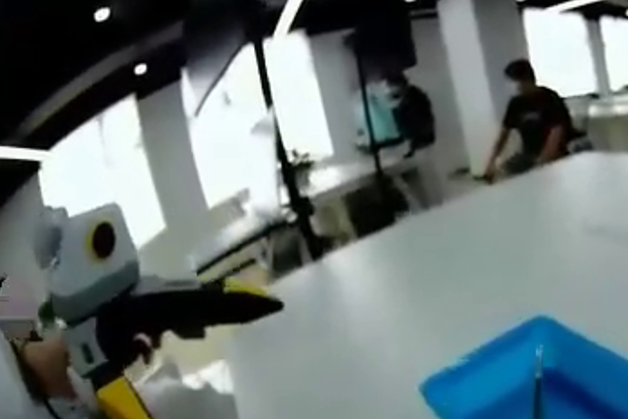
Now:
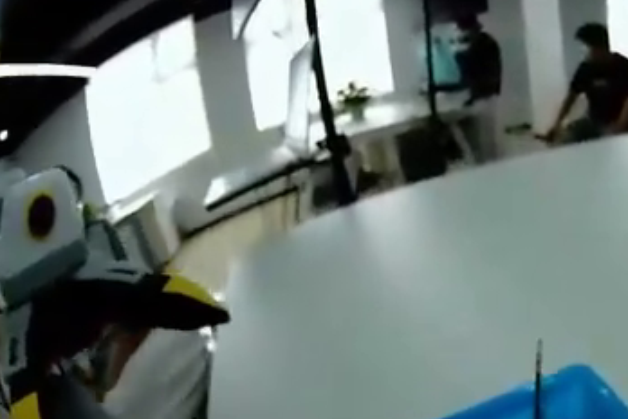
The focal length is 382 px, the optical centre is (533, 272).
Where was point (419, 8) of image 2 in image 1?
[353, 67]
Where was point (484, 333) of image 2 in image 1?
[465, 325]
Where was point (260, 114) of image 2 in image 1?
[209, 192]
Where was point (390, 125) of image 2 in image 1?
[337, 187]
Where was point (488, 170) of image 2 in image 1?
[439, 211]
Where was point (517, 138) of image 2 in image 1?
[456, 182]
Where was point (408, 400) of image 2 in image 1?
[416, 380]
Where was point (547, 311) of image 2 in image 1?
[511, 302]
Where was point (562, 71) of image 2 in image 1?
[491, 111]
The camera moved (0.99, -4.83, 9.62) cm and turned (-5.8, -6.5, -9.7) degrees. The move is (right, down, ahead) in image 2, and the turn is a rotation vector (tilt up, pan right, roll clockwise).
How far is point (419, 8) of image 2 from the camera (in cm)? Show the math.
Same point in image 1: (353, 67)
Lens distortion: too large to triangulate
Estimated depth ≈ 151.2 cm
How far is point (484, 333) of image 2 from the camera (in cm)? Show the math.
Same point in image 1: (465, 325)
Lens distortion: small
Corrected for the turn = (465, 325) rotated by (5.8, 6.5, 9.7) degrees = (505, 277)
Shift in y = 277 - 333 = -56 px
Pixels from centre = 277 - 272 = 5 px
Depth = (focal length × move down - pixels from centre × move ahead) / shift = (382 × (-4.83) - 5 × 9.62) / (-56) = (-1845.06 - 48.1) / (-56) = -1893.16 / (-56) = 33.8 cm
